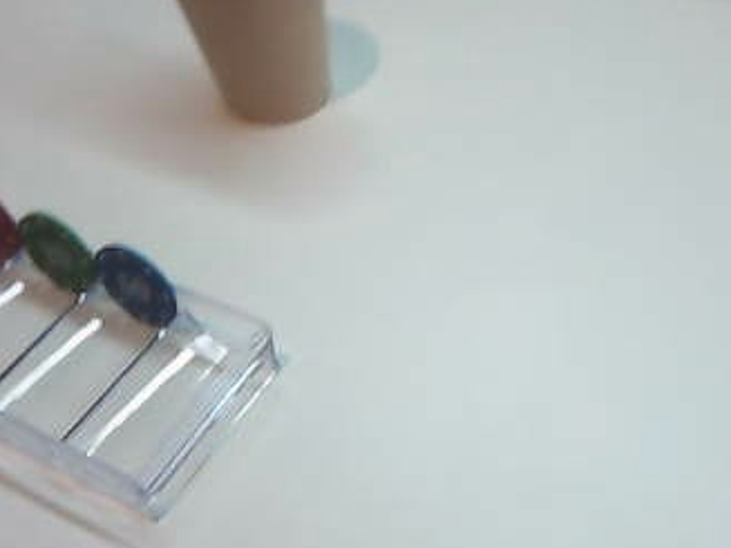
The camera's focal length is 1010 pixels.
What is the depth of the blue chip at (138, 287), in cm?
37.5
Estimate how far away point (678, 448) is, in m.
0.360
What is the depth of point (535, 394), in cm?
37.7
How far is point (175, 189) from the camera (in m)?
0.460
